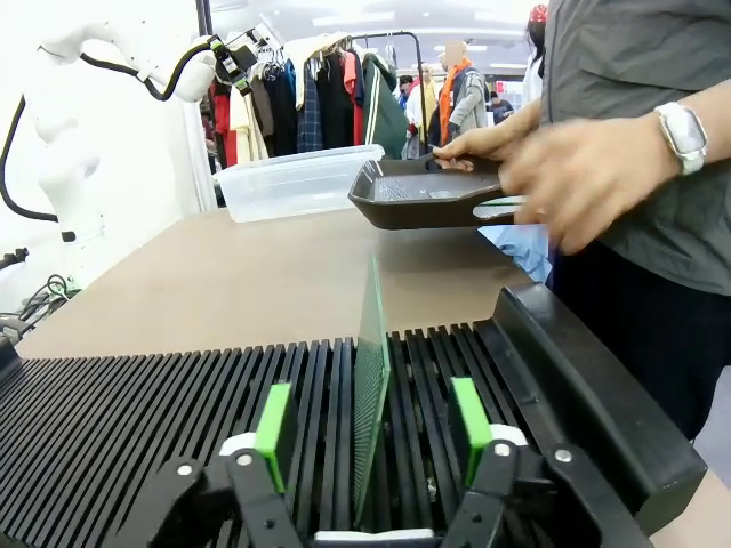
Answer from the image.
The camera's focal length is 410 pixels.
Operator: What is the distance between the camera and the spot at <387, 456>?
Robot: 18.3 cm
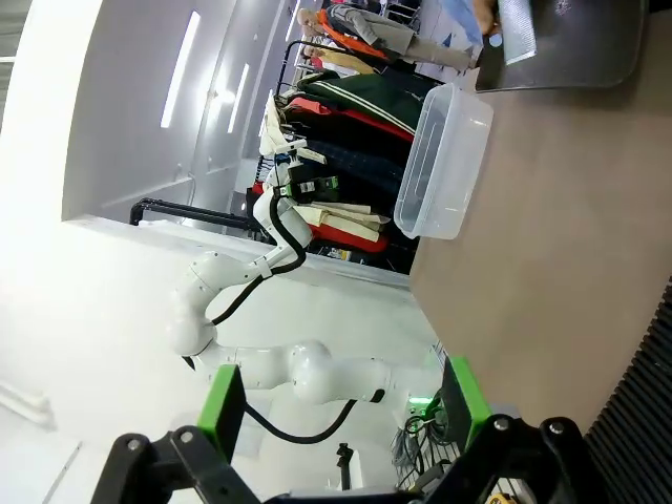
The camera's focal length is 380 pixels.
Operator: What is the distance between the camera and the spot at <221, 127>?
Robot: 480.7 cm
